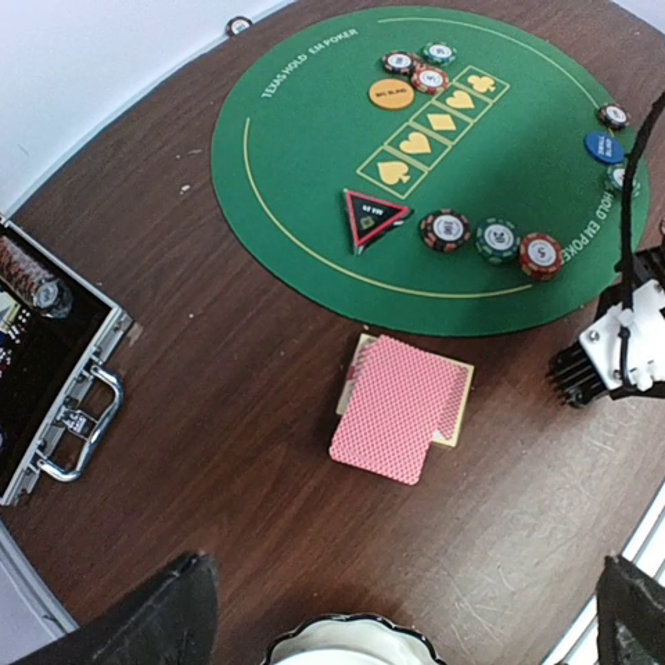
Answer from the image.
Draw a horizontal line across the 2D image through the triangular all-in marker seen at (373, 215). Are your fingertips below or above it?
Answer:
Below.
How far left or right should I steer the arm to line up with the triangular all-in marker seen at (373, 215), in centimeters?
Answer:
3 cm to the left.
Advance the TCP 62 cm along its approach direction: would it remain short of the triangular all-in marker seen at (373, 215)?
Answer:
No.
